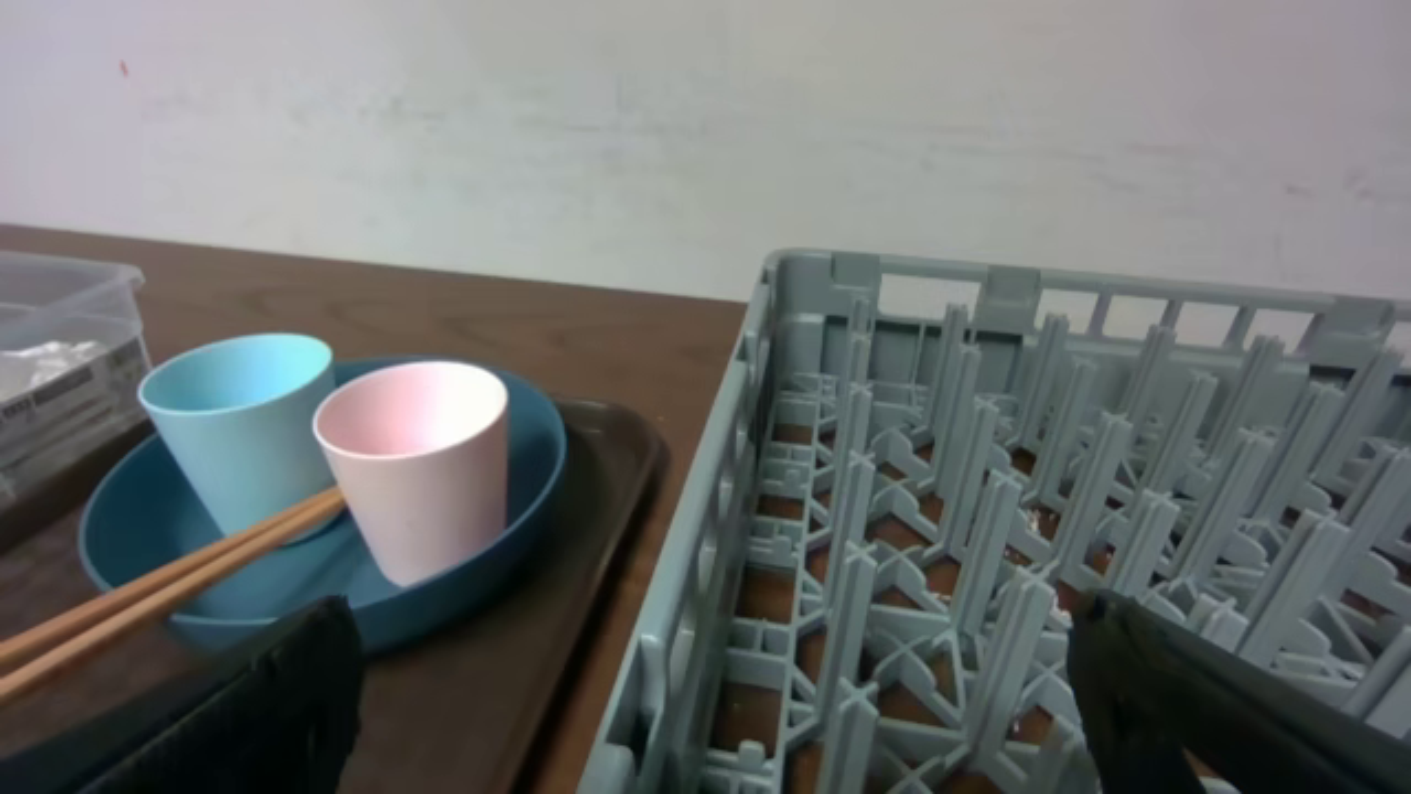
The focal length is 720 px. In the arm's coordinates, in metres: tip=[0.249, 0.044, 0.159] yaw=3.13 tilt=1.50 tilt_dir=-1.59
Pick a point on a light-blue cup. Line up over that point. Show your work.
Light-blue cup: pixel (232, 371)
Spot straight below the gripper: below the picture
Error right in the picture ~ -0.222 m
Error up in the picture ~ 0.233 m
Picture right, in the arm's axes = (cos(yaw), sin(yaw)) = (cos(3.13), sin(3.13)) = (-1.000, 0.012)
Picture up, in the arm's axes = (-sin(yaw), cos(yaw)) = (-0.012, -1.000)
Move = error right * picture right + error up * picture up = -0.222 * (-1.000, 0.012) + 0.233 * (-0.012, -1.000) = (0.219, -0.236) m
New position = tip + move = (0.249, 0.044) + (0.219, -0.236) = (0.468, -0.192) m
Length of the move = sqrt(0.219**2 + (-0.236)**2) = 0.322 m
Lined up before moving (within 0.02 m)? 0.322 >= 0.02, so no
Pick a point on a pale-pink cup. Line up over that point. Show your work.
Pale-pink cup: pixel (413, 422)
Spot straight below the gripper: below the picture
Error right in the picture ~ -0.130 m
Error up in the picture ~ 0.212 m
Picture right, in the arm's axes = (cos(yaw), sin(yaw)) = (cos(3.13), sin(3.13)) = (-1.000, 0.012)
Picture up, in the arm's axes = (-sin(yaw), cos(yaw)) = (-0.012, -1.000)
Move = error right * picture right + error up * picture up = -0.130 * (-1.000, 0.012) + 0.212 * (-0.012, -1.000) = (0.127, -0.214) m
New position = tip + move = (0.249, 0.044) + (0.127, -0.214) = (0.376, -0.170) m
Length of the move = sqrt(0.127**2 + (-0.214)**2) = 0.249 m
Lined up before moving (within 0.02 m)? 0.249 >= 0.02, so no
